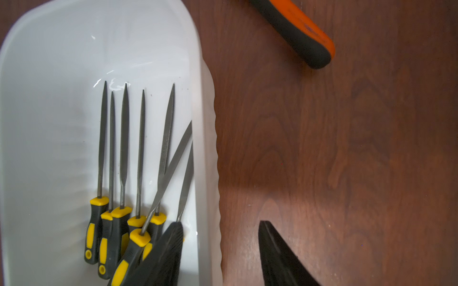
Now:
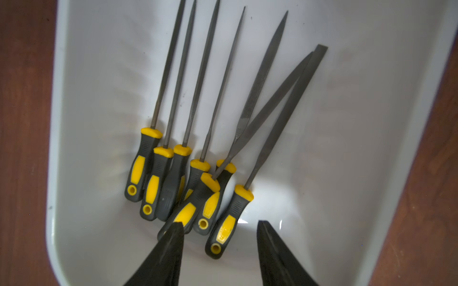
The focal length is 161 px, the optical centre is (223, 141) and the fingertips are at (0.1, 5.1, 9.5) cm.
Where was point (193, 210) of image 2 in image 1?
[126, 268]
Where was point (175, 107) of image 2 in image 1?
[112, 176]
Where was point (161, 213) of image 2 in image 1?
[110, 271]
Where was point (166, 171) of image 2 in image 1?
[111, 233]
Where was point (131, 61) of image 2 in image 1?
[71, 151]
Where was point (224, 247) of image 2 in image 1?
out of view
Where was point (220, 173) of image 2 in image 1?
[147, 226]
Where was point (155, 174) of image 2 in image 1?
[104, 237]
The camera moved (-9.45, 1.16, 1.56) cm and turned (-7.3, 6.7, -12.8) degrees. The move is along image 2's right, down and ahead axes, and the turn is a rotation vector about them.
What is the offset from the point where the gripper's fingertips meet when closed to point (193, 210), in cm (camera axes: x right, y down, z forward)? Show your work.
In image 1: (126, 268)
Lens distortion: small
Corrected for the turn = (126, 268) rotated by (7.3, -6.7, 12.8) degrees = (83, 221)
Shift in x = 83 - 193 = -110 px
Pixels from centre = 83 - 223 = -140 px
Depth = (focal length * move right - pixels from centre * move ahead) / shift = (161 * (-9.45) - (-140) * 1.56) / (-110) = (-1521.45 - (-218.4)) / (-110) = -1303.05 / (-110) = 11.8 cm
Right of the camera ~ -2.2 cm
Down from the camera ~ 4.7 cm
Offset = (right, down, depth) - fingertips = (-2.2, 4.7, 11.8) - (0.1, 5.1, 9.5) = (-2.3, -0.4, 2.3) cm
Between the fingers? no
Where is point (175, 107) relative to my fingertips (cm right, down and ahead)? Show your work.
In image 1: (112, 176)
Lens distortion: small
Corrected for the turn = (112, 176) rotated by (7.3, -6.7, 12.8) degrees = (80, 128)
Shift in x = 80 - 175 = -95 px
Pixels from centre = 80 - 223 = -143 px
Depth = (focal length * move right - pixels from centre * move ahead) / shift = (161 * (-9.45) - (-143) * 1.56) / (-95) = (-1521.45 - (-223.08)) / (-95) = -1298.37 / (-95) = 13.7 cm
Right of the camera ~ -4.1 cm
Down from the camera ~ -2.7 cm
Offset = (right, down, depth) - fingertips = (-4.1, -2.7, 13.7) - (0.1, 5.1, 9.5) = (-4.2, -7.8, 4.2) cm
Between the fingers? no
